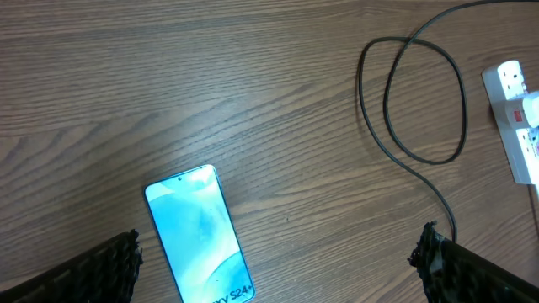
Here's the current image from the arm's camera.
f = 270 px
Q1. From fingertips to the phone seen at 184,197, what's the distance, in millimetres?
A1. 208 millimetres.

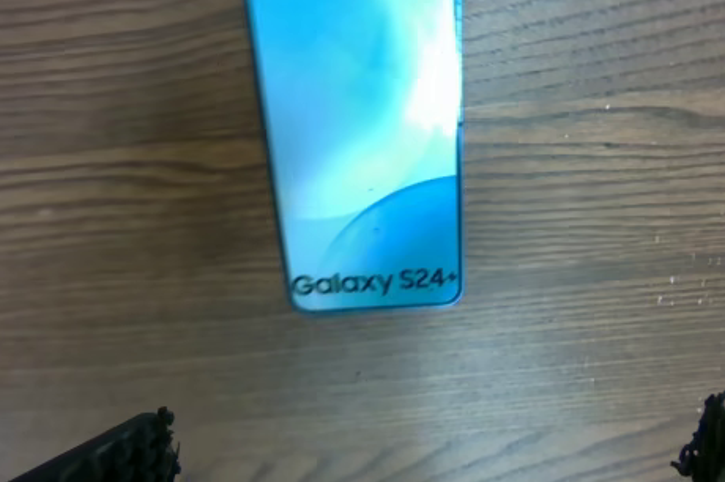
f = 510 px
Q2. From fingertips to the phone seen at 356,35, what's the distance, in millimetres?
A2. 145 millimetres.

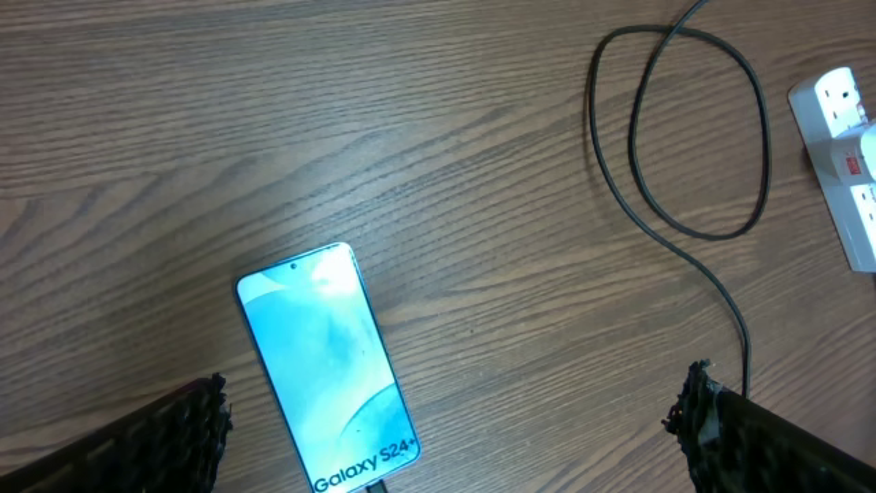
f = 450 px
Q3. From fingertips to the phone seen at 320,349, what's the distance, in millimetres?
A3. 205 millimetres.

